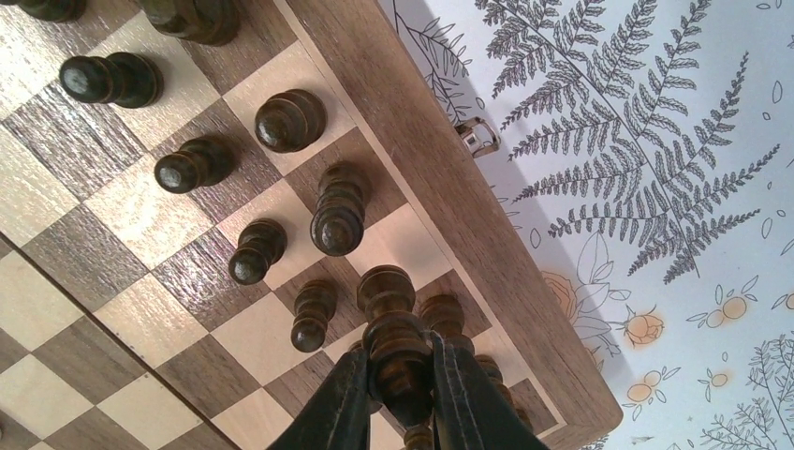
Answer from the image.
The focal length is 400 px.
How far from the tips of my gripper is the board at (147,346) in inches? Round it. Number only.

4

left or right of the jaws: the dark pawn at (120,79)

left

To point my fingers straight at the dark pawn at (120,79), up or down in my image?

up

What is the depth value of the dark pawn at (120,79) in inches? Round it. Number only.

4

